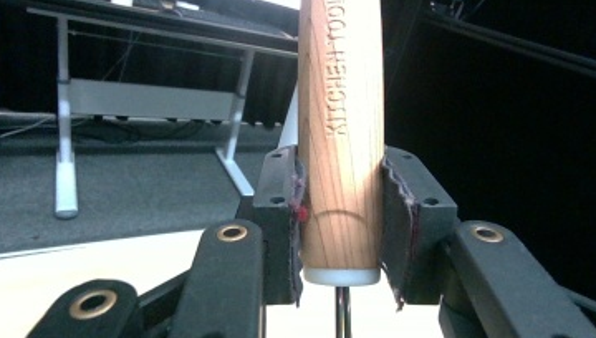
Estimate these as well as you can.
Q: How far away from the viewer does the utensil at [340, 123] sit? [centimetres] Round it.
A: Close to 9 cm.
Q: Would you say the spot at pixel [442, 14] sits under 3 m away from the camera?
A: Yes
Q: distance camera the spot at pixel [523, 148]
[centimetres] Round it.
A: Approximately 105 cm.
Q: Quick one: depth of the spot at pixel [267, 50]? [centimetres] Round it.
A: It's roughly 115 cm from the lens.
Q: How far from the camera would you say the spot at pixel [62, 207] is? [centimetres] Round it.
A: I'd estimate 127 cm.
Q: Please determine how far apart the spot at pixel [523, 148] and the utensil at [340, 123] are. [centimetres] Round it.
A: Just about 116 cm.
